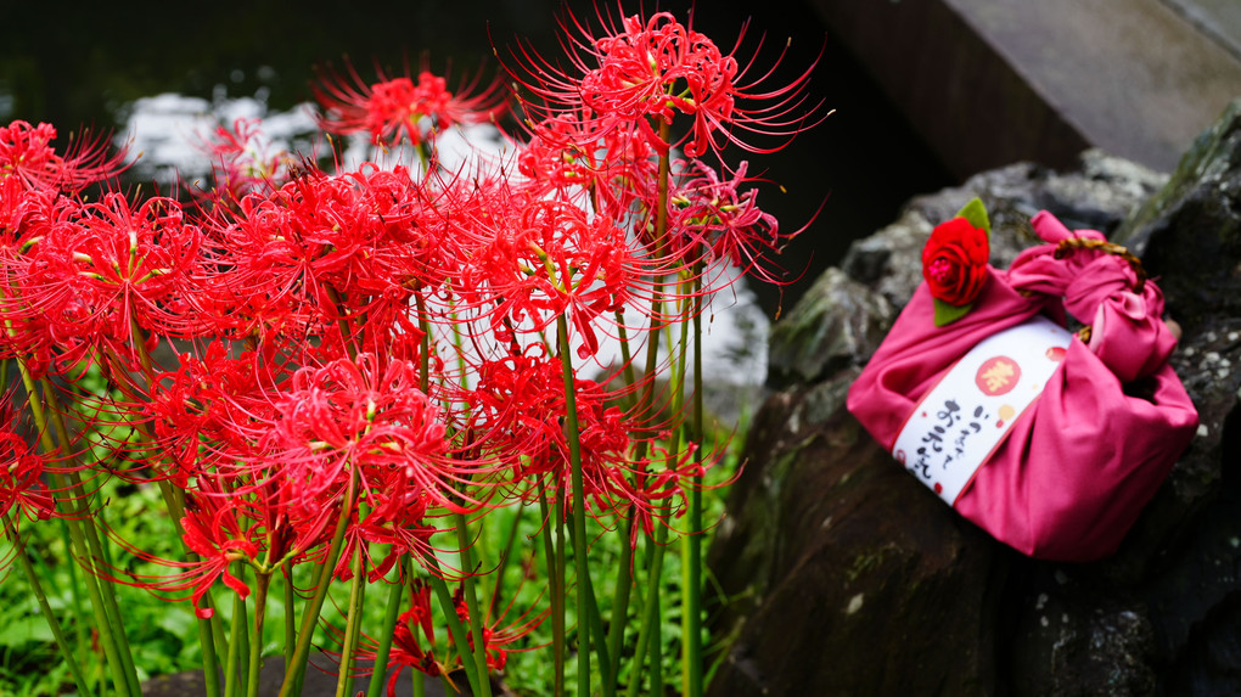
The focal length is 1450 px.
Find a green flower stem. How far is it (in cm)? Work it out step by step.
Location: (95, 544)
Opposite edges: (45, 377), (136, 695)
Apparent size = √((136 − 45)² + (695 − 377)²) = 331 px
Physical size ≈ 15.5 cm
Depth = focal length × physical size ÷ apparent size = 1450 × 15.5 ÷ 331 = 67.9 cm
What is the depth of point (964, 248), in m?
0.898
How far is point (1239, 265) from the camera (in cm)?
95.4
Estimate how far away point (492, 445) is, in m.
0.614
